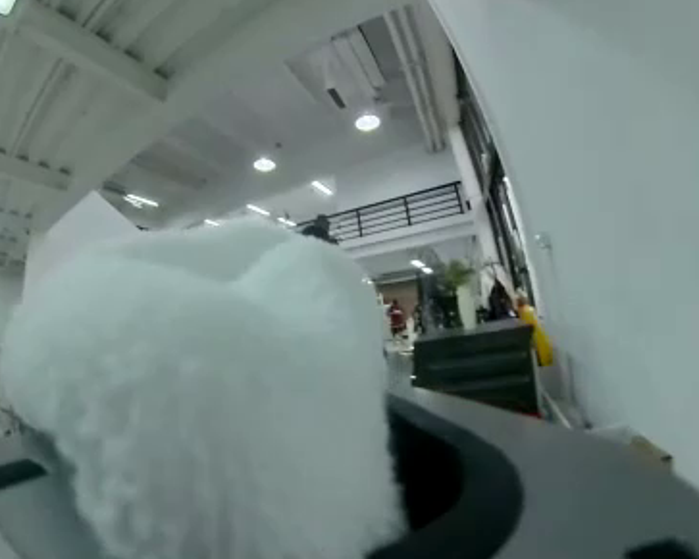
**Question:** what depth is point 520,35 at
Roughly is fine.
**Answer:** 3 feet

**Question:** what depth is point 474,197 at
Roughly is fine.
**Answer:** 17 feet

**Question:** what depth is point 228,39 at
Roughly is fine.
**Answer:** 4 feet

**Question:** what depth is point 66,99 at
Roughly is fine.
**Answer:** 4 feet

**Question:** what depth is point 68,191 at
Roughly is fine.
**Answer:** 7 feet

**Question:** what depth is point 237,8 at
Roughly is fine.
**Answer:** 4 feet

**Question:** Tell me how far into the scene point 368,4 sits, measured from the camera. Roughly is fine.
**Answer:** 3 feet

